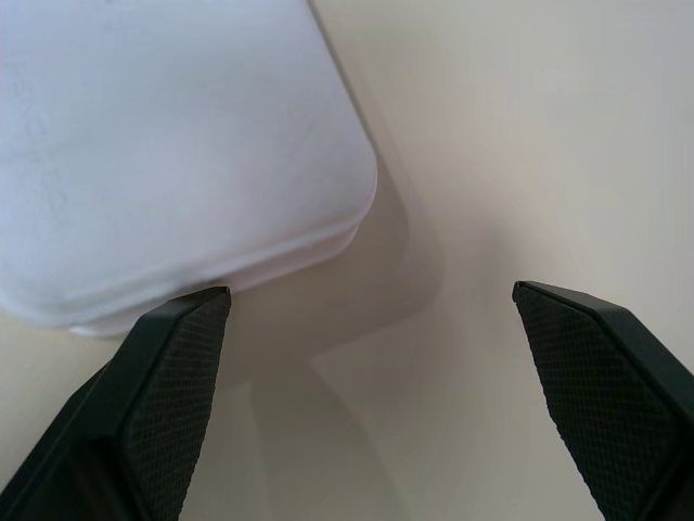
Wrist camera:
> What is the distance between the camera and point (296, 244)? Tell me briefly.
Point (296, 244) sits about 3.5 in away.
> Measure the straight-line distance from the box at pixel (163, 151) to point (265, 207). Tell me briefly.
They're about 1.0 in apart.
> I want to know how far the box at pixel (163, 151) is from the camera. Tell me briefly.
Its depth is about 3.5 in.
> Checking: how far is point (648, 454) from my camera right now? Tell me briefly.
The depth is 2.3 in.
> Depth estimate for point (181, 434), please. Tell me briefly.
That's 2.7 in.
